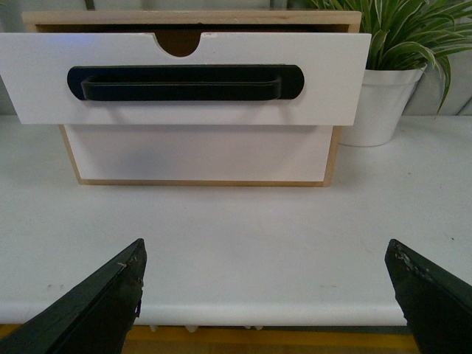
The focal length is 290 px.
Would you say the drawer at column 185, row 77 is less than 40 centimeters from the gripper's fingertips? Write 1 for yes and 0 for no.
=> 1
